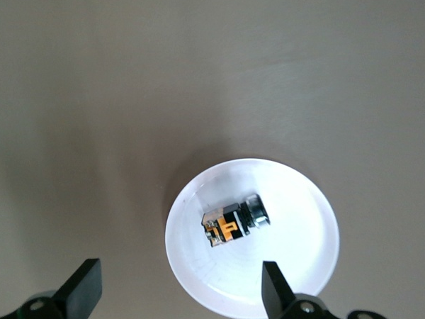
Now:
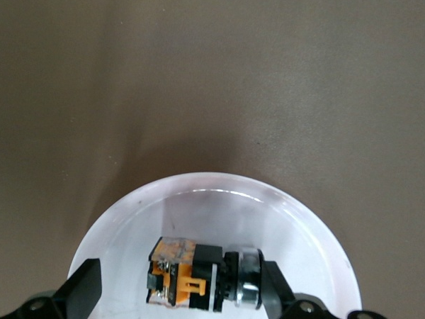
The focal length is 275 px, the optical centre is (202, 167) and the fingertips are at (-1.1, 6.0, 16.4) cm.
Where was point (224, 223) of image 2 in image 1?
[233, 189]
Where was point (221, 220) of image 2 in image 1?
[231, 188]
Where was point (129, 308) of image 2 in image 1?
[208, 260]
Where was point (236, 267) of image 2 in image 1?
[247, 208]
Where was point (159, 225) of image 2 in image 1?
[200, 207]
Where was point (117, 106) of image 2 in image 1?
[146, 158]
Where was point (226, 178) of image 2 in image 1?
[222, 165]
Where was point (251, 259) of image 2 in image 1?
[253, 200]
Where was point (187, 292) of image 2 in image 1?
[228, 232]
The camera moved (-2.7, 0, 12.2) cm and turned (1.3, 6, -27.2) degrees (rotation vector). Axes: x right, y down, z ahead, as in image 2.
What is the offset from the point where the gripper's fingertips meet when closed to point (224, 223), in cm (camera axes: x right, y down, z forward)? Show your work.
In image 1: (233, 189)
Lens distortion: small
Without the rotation = (233, 189) rotated by (-1.3, -6, 27.2) degrees = (190, 200)
Shift in x = 190 - 224 = -34 px
Pixels from centre = 190 - 202 = -12 px
Depth = (focal length * move right - pixels from centre * move ahead) / shift = (275 * (-2.7) - (-12) * 12.2) / (-34) = (-742.5 - (-146.4)) / (-34) = -596.1 / (-34) = 17.5 cm
Right of the camera = (x - centre x) * depth / focal length = (224 - 202) * 17.5 / 275 = 1.4 cm
Down from the camera = (y - centre y) * depth / focal length = (223 - 167) * 17.5 / 275 = 3.6 cm
From the fingertips = (right, down, depth) - fingertips = (1.4, 3.6, 17.5) - (-1.1, 6.0, 16.4) = (2.5, -2.4, 1.1) cm
Between the fingers? no
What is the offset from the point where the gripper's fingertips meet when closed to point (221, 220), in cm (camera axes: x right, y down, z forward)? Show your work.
In image 1: (231, 188)
Lens distortion: small
Without the rotation = (231, 188) rotated by (-1.3, -6, 27.2) degrees = (189, 198)
Shift in x = 189 - 221 = -32 px
Pixels from centre = 189 - 202 = -13 px
Depth = (focal length * move right - pixels from centre * move ahead) / shift = (275 * (-2.7) - (-13) * 12.2) / (-32) = (-742.5 - (-158.6)) / (-32) = -583.9 / (-32) = 18.2 cm
Right of the camera = (x - centre x) * depth / focal length = (221 - 202) * 18.2 / 275 = 1.3 cm
Down from the camera = (y - centre y) * depth / focal length = (220 - 167) * 18.2 / 275 = 3.5 cm
From the fingertips = (right, down, depth) - fingertips = (1.3, 3.5, 18.2) - (-1.1, 6.0, 16.4) = (2.4, -2.5, 1.8) cm
Between the fingers? no
